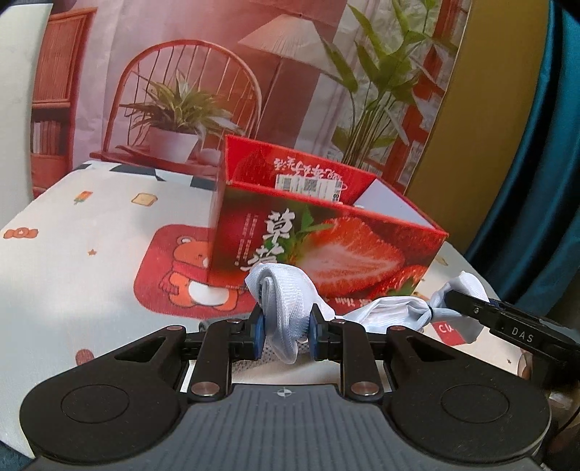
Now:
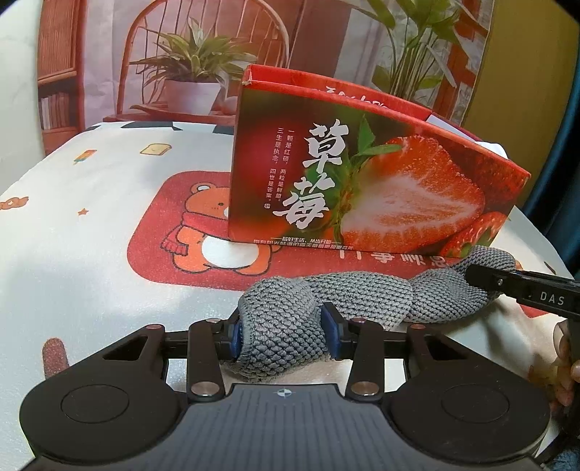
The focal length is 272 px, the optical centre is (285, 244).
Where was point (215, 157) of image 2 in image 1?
[194, 212]
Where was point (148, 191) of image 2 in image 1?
[142, 238]
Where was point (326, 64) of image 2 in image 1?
[292, 122]
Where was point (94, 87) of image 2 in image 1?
[84, 121]
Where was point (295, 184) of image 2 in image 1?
[257, 250]
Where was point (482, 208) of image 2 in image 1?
[402, 263]
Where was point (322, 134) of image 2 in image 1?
[276, 218]
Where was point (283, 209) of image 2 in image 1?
[247, 266]
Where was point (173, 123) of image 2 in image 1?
[155, 171]
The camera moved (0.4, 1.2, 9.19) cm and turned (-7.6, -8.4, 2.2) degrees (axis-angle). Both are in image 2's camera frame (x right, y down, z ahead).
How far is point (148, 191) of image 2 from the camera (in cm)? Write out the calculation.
Same point in image 1: (142, 238)
Lens distortion: too large to triangulate
Estimated depth ≈ 26.0 cm
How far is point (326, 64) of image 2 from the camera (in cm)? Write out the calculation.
Same point in image 1: (292, 122)
Lens distortion: too large to triangulate
Estimated depth ≈ 52.3 cm
